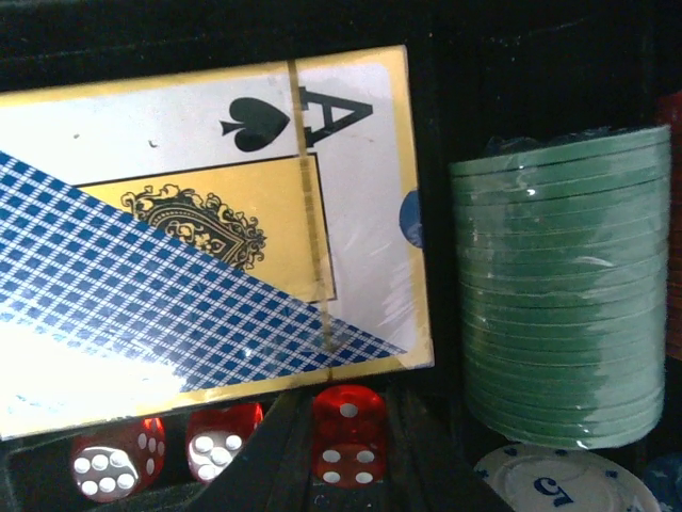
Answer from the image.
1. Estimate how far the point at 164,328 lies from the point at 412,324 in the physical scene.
The estimated distance from the point at 164,328 to the point at 412,324 is 2.0 inches.
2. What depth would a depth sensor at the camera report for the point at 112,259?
In this image, the depth of the point at 112,259 is roughly 3.1 inches.
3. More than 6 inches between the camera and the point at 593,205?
No.
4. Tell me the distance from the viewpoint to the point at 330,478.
Judging by eye, the point at 330,478 is 3.4 inches from the camera.
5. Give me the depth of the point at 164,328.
In this image, the depth of the point at 164,328 is roughly 3.3 inches.
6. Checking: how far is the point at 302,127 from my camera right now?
The camera is separated from the point at 302,127 by 3.0 inches.
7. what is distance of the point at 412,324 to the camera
The camera is separated from the point at 412,324 by 3.5 inches.
